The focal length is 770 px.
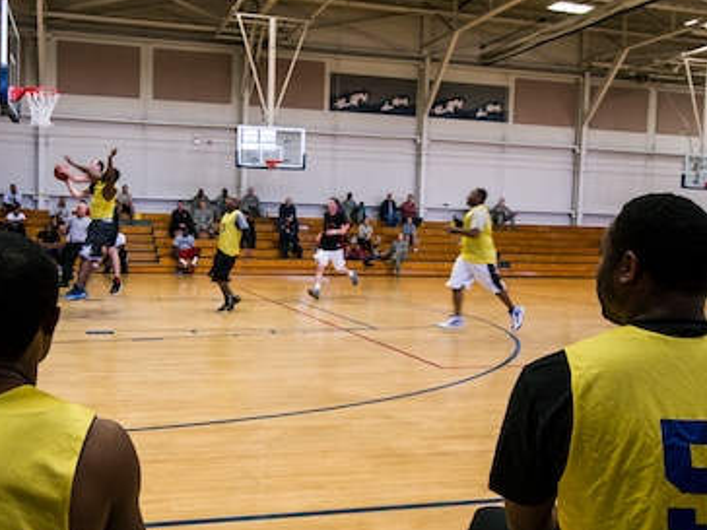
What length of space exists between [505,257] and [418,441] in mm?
18740

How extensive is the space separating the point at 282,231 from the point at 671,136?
14.6 meters

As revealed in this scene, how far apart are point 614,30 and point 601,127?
3131 mm

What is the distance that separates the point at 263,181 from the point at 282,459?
1954 centimetres

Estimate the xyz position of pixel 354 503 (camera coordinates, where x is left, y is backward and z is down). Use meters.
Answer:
(0.01, -3.67, 1.15)

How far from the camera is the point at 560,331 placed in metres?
10.4

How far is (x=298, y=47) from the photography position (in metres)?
20.9

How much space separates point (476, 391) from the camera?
630 cm

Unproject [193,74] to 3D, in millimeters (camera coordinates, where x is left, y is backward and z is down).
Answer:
(4757, -22166, -5565)

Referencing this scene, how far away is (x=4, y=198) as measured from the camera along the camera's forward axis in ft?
66.9

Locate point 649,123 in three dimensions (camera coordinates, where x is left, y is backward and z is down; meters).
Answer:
(-9.80, -27.28, -4.74)

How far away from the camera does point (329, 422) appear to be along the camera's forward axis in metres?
5.12

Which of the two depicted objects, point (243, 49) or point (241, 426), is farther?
point (243, 49)

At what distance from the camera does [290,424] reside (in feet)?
16.5

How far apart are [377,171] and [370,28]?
432cm

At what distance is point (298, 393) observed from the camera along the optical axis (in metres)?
5.93

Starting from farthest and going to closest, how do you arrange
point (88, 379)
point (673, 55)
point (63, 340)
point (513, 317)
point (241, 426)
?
point (673, 55)
point (513, 317)
point (63, 340)
point (88, 379)
point (241, 426)

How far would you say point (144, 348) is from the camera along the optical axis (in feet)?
25.0

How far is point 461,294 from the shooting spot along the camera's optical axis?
10.4m

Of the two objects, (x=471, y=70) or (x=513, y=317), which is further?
(x=471, y=70)

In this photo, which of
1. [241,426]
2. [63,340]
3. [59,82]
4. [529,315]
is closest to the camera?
[241,426]

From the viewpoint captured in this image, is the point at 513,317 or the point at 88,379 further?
the point at 513,317

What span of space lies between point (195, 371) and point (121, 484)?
5.39 meters
